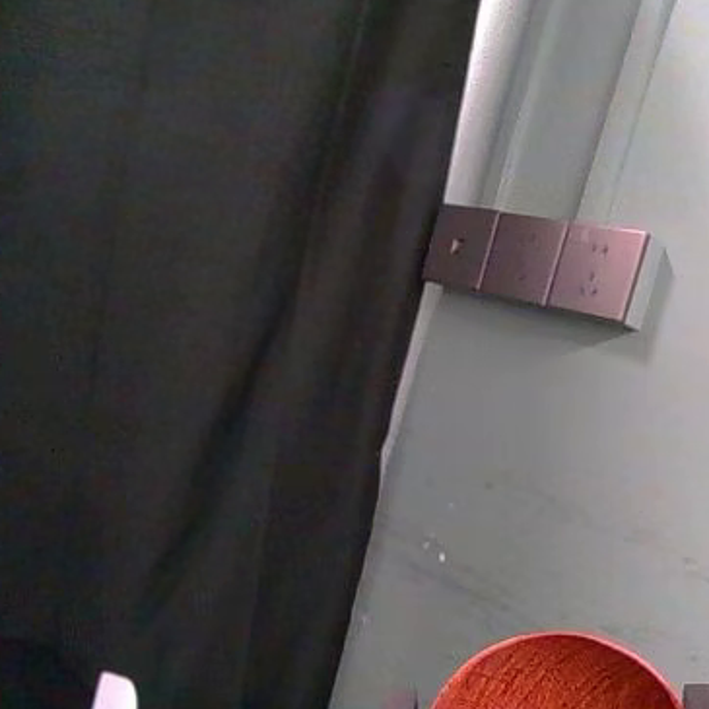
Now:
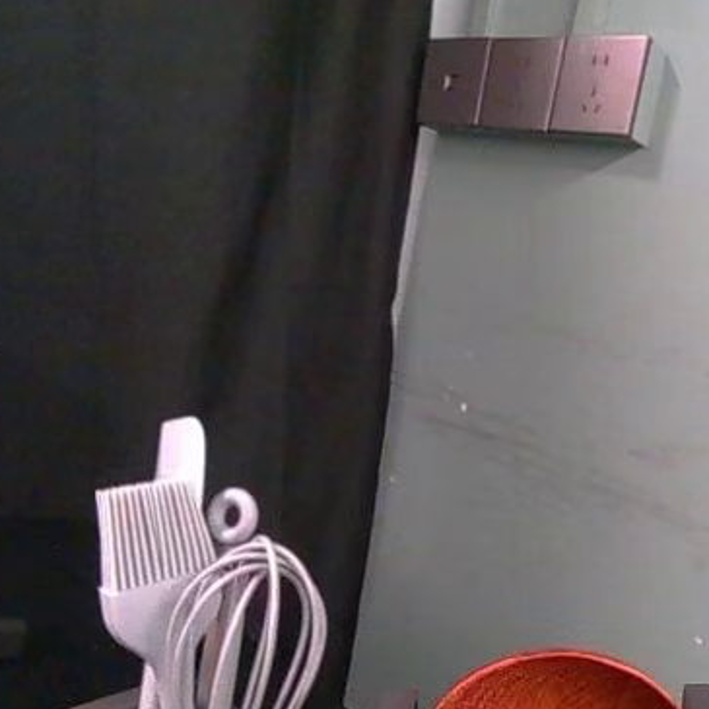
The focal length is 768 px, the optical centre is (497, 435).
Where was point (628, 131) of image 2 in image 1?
[622, 317]
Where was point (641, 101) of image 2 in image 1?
[637, 291]
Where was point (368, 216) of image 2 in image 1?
[366, 360]
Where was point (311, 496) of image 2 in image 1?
[280, 629]
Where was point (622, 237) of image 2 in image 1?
[610, 413]
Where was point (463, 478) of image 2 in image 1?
[434, 628]
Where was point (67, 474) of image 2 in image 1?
[34, 594]
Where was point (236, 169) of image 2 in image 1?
[242, 310]
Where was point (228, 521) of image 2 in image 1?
out of view
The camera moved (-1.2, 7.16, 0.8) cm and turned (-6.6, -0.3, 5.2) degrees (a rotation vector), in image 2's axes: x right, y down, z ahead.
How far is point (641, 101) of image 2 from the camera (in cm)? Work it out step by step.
Same point in image 1: (637, 291)
Lens distortion: small
Without the rotation = (637, 291) rotated by (6.6, 0.3, -5.2) degrees = (627, 184)
Disparity in y = 184 - 101 = 83 px
Pixels from centre = 184 - 435 = -251 px
Depth = (focal length * move down - pixels from centre * move ahead) / disparity = (768 * 7.16 - (-251) * 0.8) / 83 = (5498.88 - (-200.8)) / 83 = 5699.68 / 83 = 68.7 cm
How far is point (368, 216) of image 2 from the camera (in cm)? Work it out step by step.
Same point in image 1: (366, 360)
Lens distortion: small
Without the rotation = (366, 360) rotated by (6.6, 0.3, -5.2) degrees = (357, 282)
Disparity in y = 282 - 216 = 66 px
Pixels from centre = 282 - 435 = -153 px
Depth = (focal length * move down - pixels from centre * move ahead) / disparity = (768 * 7.16 - (-153) * 0.8) / 66 = (5498.88 - (-122.4)) / 66 = 5621.28 / 66 = 85.2 cm
